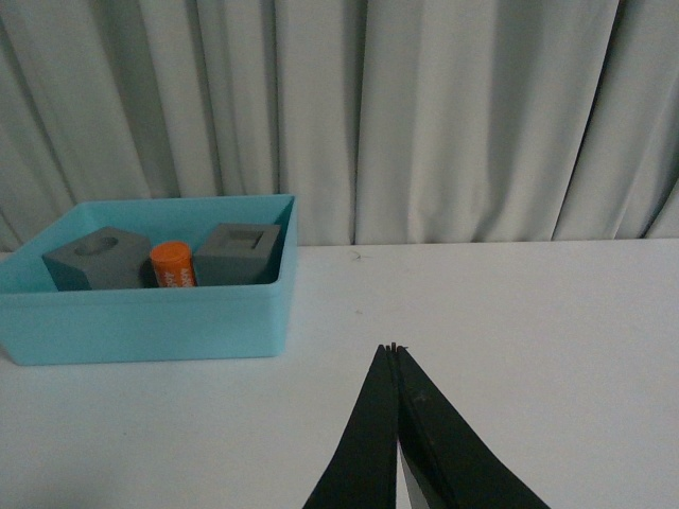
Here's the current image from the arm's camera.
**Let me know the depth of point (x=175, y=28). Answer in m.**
0.510

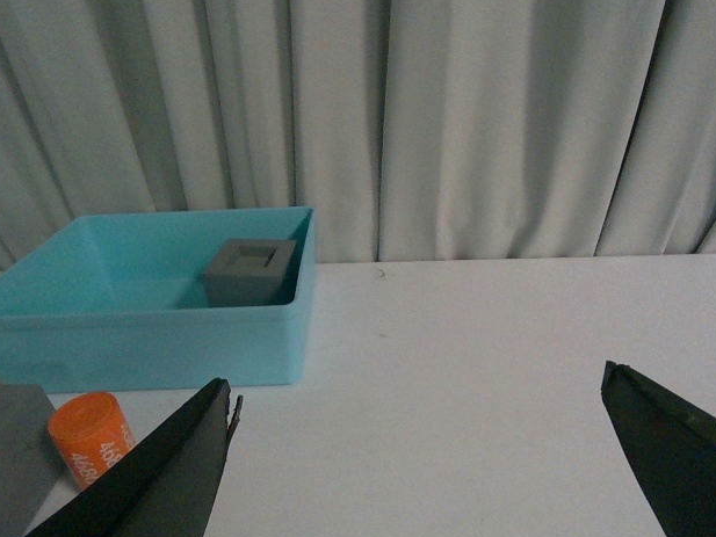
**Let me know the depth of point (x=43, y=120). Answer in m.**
0.575

